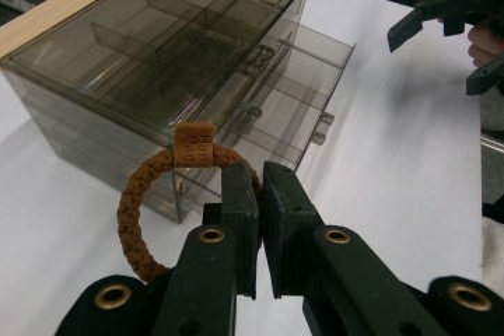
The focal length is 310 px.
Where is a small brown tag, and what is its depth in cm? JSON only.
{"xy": [193, 136], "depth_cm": 10.1}
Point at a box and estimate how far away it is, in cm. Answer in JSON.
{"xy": [142, 66], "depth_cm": 24.4}
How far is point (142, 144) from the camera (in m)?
0.175
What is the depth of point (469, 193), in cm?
29.3
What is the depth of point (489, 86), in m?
0.242
